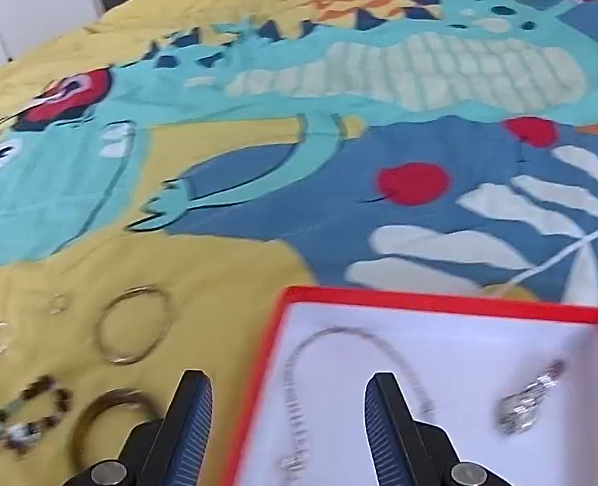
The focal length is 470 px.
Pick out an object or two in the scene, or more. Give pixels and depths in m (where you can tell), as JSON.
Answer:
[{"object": "gold bangle", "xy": [132, 326]}, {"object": "red box", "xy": [246, 424], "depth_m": 0.239}, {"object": "beaded bracelet", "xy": [31, 420]}, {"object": "silver chain", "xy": [291, 475]}, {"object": "dark brown bangle", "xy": [93, 416]}]

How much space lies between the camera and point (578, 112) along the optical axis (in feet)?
1.391

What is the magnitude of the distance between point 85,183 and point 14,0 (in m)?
1.885

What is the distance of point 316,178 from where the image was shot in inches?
16.30

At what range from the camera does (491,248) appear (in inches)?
12.68

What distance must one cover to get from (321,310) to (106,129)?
16.88 inches

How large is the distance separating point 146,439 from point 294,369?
213mm

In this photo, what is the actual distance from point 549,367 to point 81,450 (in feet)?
1.018

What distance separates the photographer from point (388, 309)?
0.282 m

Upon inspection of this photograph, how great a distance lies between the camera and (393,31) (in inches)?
24.28

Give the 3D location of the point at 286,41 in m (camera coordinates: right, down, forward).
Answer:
(-0.017, -0.303, 0.664)

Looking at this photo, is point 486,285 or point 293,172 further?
point 293,172

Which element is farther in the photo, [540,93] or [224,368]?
[540,93]

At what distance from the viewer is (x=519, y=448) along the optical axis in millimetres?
229

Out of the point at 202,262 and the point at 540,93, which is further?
the point at 540,93

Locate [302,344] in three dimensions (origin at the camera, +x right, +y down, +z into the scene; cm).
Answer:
(0.3, 6.6, 30.2)

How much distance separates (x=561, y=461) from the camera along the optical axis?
216 millimetres

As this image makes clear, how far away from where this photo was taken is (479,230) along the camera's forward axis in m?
0.336
